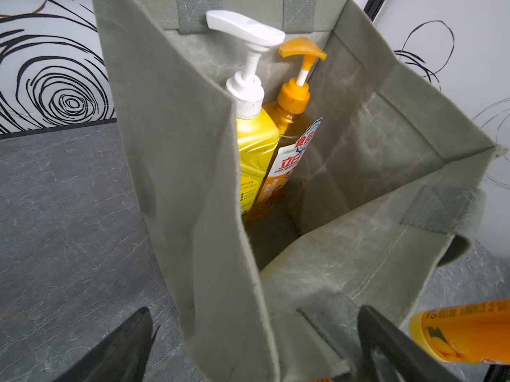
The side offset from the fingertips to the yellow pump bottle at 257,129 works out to 0.003 m right.
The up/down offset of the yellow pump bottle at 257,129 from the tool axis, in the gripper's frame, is 0.047 m up.
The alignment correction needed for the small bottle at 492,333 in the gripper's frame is 0.245 m right and 0.131 m down.
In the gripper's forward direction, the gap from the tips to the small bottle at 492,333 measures 0.072 m.
